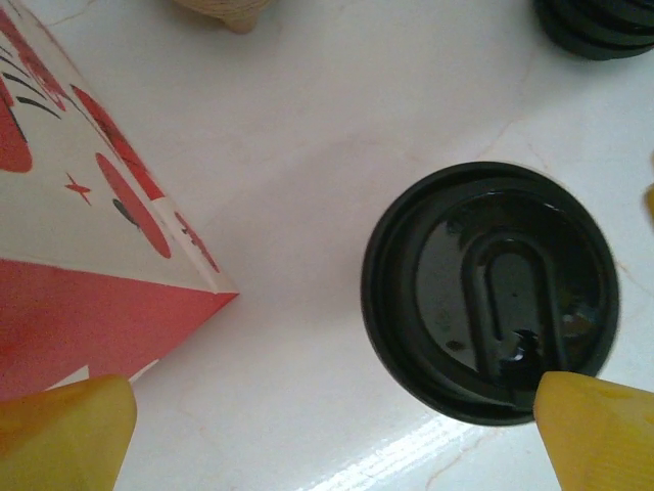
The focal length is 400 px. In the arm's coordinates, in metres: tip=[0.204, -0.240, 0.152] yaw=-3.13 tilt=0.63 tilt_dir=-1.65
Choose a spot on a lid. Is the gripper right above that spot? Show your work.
Lid: at (491, 293)
Where the gripper would land: (318, 349)
Error right in the picture ≈ 0.050 m
Error up in the picture ≈ 0.024 m
Picture right, in the arm's axes = (cos(yaw), sin(yaw)) = (cos(-3.13), sin(-3.13)) = (-1.000, -0.012)
Picture up, in the arm's axes = (-sin(yaw), cos(yaw)) = (0.012, -1.000)
Move = error right × picture right + error up × picture up = 0.050 × (-1.000, -0.012) + 0.024 × (0.012, -1.000) = (-0.050, -0.025) m
New position = tip + move = (0.204, -0.240) + (-0.050, -0.025) = (0.154, -0.265) m
Length of the move = √((-0.050)² + (-0.025)²) = 0.056 m
Lined up (within 0.02 m)? 0.056 ≥ 0.02, so no
